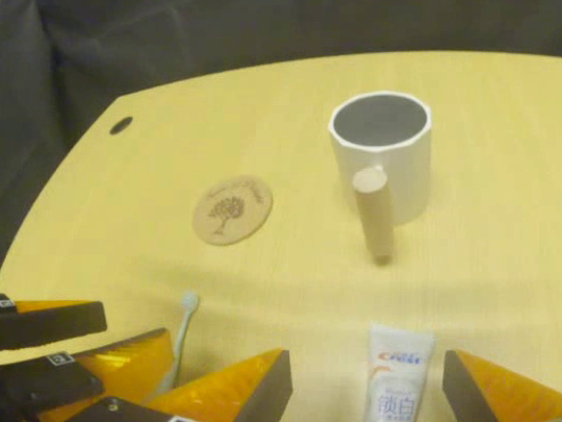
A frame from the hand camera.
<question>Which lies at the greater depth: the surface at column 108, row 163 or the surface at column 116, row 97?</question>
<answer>the surface at column 116, row 97</answer>
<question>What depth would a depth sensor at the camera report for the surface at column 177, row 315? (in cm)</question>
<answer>28.9 cm</answer>
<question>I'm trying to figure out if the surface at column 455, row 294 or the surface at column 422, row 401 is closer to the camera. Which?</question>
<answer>the surface at column 422, row 401</answer>
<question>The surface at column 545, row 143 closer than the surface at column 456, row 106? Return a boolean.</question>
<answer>true</answer>
